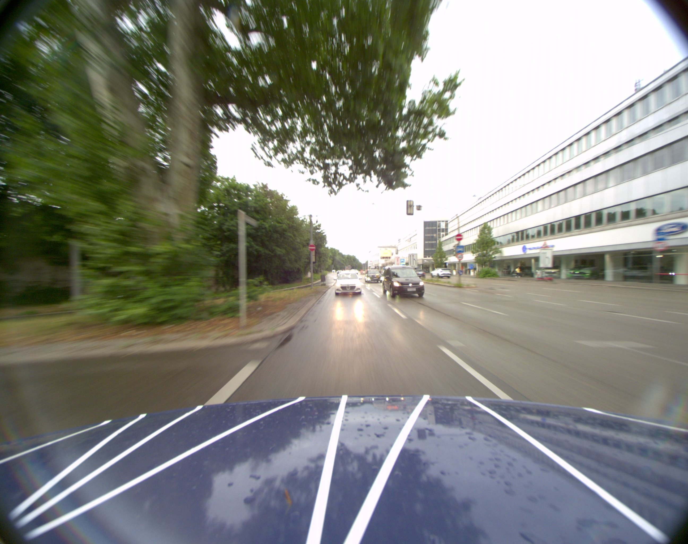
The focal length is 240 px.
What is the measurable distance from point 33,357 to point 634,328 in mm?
13810

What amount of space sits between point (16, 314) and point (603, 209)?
142 feet

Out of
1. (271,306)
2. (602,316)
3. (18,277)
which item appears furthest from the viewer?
(18,277)

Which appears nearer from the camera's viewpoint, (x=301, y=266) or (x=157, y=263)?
(x=157, y=263)

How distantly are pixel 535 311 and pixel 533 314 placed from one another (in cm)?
51

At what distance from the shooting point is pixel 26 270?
13.7 meters

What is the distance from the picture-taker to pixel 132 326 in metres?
6.58

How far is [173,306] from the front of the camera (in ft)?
21.5

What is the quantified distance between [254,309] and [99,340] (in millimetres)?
4838

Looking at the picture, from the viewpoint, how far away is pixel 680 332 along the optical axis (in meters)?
5.69

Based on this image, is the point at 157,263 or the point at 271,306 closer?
the point at 157,263

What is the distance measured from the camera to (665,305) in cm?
947

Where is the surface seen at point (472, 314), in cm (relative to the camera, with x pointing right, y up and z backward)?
(448, -141, -851)

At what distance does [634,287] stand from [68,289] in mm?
38287

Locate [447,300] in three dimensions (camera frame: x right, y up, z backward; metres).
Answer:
(5.23, -1.28, -12.34)

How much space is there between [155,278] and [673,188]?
31859mm

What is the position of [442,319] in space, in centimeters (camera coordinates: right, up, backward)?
(310, -143, -771)

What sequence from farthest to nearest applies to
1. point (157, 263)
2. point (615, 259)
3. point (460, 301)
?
1. point (615, 259)
2. point (460, 301)
3. point (157, 263)

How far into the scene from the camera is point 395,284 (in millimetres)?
13489

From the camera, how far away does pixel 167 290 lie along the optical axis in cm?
682

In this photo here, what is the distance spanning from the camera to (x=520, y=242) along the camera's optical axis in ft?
121

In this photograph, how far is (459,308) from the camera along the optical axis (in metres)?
9.74

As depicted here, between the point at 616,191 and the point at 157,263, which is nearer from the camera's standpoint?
the point at 157,263
